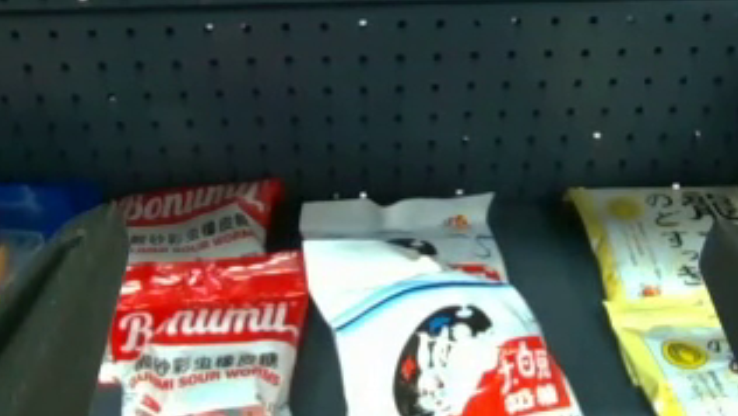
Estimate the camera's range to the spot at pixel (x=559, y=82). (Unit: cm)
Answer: 53.7
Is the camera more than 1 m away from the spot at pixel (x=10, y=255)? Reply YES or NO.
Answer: NO
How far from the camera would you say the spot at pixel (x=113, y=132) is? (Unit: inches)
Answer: 21.6
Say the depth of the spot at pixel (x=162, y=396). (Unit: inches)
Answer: 16.8
